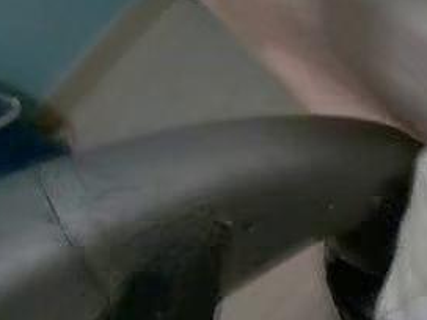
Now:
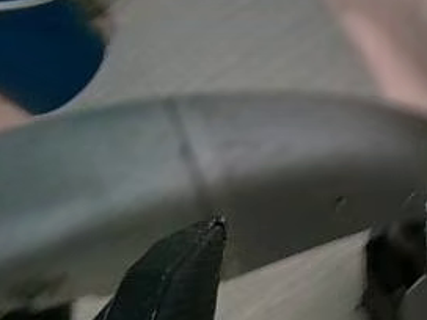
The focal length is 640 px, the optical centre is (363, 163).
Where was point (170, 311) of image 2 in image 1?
on the gripper
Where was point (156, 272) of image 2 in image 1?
on the gripper
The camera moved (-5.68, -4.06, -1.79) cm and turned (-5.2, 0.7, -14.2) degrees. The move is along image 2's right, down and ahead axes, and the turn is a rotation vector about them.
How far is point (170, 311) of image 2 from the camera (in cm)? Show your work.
In image 1: it moves with the camera, so can't triangulate
Estimated depth ≈ 8.3 cm
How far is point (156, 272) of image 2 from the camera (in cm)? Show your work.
In image 1: it moves with the camera, so can't triangulate
Estimated depth ≈ 8.9 cm
